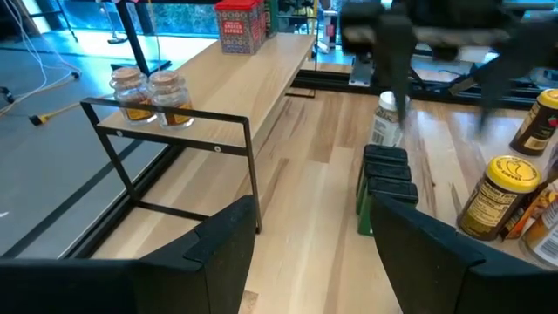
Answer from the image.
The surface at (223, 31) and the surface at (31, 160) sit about 80.2 in from each other.
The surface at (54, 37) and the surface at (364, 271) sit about 190.3 in from each other.
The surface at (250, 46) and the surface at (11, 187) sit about 75.7 in from each other.
